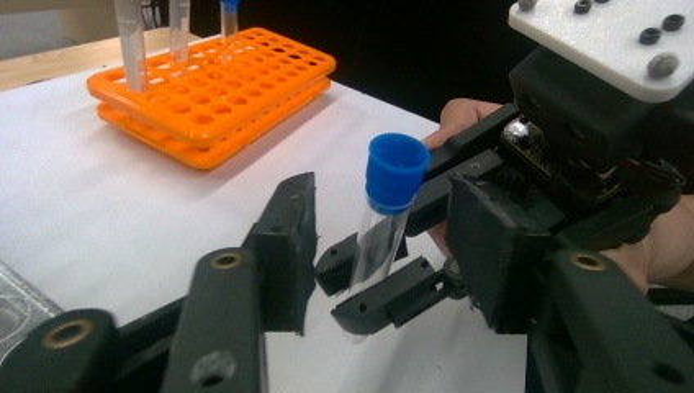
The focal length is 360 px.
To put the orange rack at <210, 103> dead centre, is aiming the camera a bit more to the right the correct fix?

no

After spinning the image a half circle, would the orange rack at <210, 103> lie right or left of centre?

right

